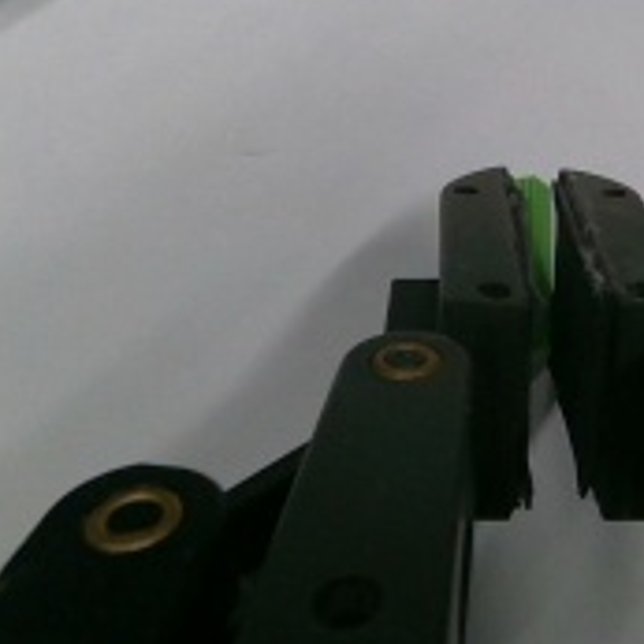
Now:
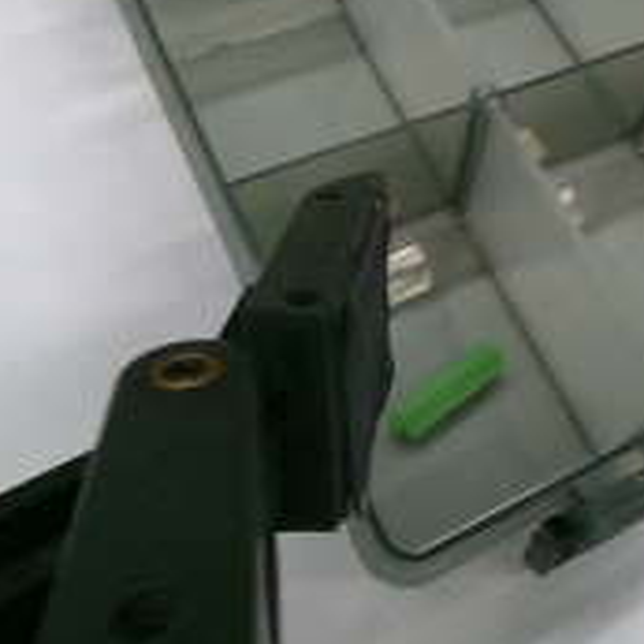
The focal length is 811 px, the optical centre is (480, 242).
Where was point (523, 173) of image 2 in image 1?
out of view
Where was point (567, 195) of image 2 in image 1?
out of view
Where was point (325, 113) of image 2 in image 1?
out of view
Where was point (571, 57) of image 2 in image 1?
out of view
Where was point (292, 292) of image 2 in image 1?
on the gripper
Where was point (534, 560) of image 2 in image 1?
out of view
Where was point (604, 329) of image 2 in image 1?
out of view
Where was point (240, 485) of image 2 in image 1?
on the gripper
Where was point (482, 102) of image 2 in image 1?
out of view
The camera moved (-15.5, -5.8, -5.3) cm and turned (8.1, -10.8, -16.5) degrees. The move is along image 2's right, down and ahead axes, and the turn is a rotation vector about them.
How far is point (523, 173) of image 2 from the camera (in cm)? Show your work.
Match in image 1: out of view, so can't triangulate
Depth ~ 14.1 cm
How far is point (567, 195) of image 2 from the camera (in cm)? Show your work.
Match in image 1: out of view, so can't triangulate
Depth ~ 18.5 cm
